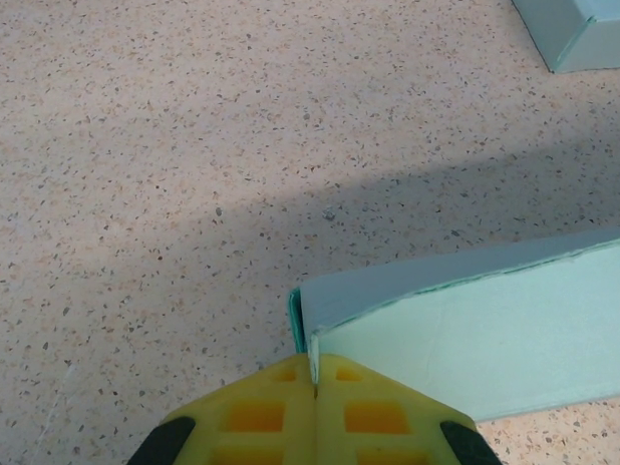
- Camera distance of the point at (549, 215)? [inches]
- Roughly 8.9 in from the viewpoint.
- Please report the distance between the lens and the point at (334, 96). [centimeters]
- About 26.1 cm.
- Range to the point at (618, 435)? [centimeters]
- 18.1 cm, roughly.
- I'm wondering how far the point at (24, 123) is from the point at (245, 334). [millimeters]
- About 202 mm, straight-line.
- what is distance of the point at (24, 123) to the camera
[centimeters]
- Roughly 25.2 cm from the viewpoint.
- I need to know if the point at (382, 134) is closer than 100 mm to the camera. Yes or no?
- No.
